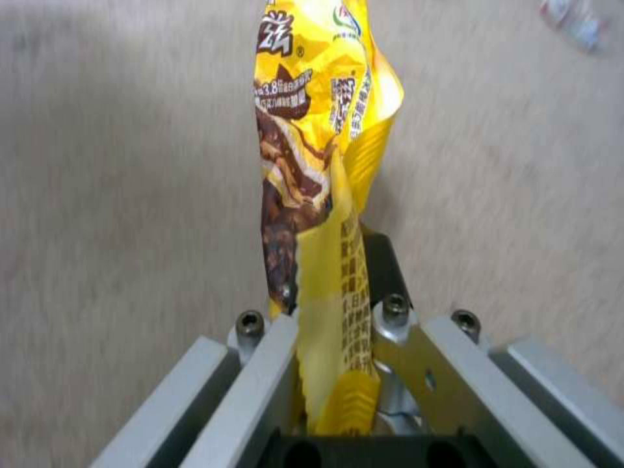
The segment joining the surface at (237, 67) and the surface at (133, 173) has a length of 11.1 centimeters.
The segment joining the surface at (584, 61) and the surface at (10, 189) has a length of 49.3 centimeters.
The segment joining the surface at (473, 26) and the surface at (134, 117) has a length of 33.9 centimeters.
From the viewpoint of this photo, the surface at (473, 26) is 33.9 centimeters away.
